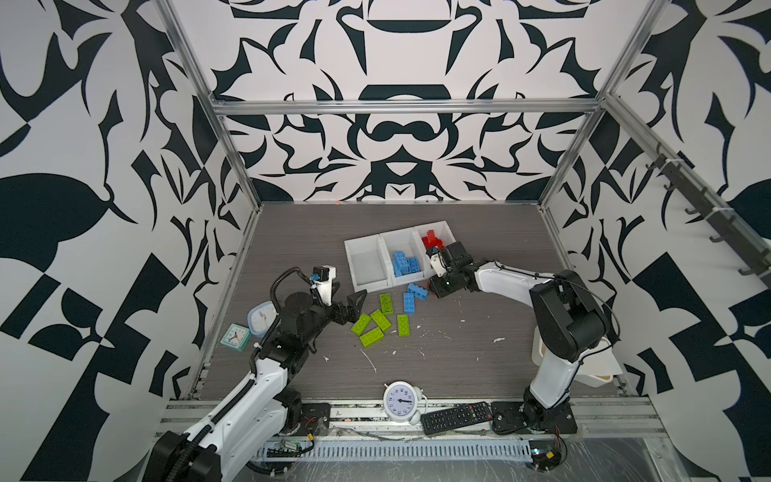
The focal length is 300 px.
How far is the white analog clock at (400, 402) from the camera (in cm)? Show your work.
True size: about 8.4 cm
Opposite edges: (384, 400), (417, 404)
Size in pixels = sqrt((417 - 384)^2 + (404 - 400)^2) = 33 px
Depth = focal length * true size / size in pixels = 300 * 8.4 / 33 = 76.4 cm
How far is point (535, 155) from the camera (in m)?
1.129
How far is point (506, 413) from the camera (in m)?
0.758
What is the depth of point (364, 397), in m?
0.792
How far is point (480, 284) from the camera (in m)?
0.695
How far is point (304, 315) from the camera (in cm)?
62.3
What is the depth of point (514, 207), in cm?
125.4
